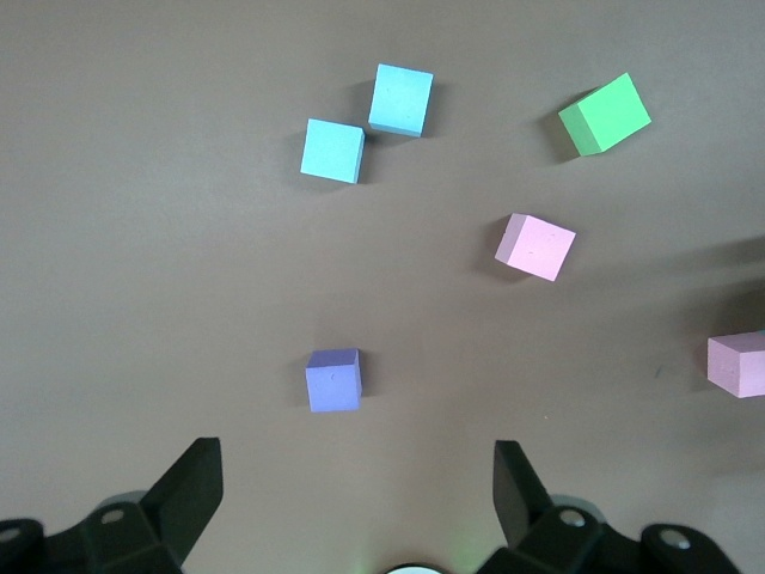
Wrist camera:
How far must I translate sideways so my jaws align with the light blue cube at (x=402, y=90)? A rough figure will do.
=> Right 3 cm
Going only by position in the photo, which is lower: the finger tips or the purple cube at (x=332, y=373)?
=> The finger tips
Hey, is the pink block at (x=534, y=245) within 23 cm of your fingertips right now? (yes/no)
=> No
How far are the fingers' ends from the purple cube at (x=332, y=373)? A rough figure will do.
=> 41 cm
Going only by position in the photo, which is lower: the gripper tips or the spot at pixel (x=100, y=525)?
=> The spot at pixel (x=100, y=525)
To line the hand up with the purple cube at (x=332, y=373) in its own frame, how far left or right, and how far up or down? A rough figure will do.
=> Left 6 cm, down 7 cm
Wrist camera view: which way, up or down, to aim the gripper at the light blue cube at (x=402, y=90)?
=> Up
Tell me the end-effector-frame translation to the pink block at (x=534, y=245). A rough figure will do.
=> Right 18 cm, up 8 cm, forward 37 cm
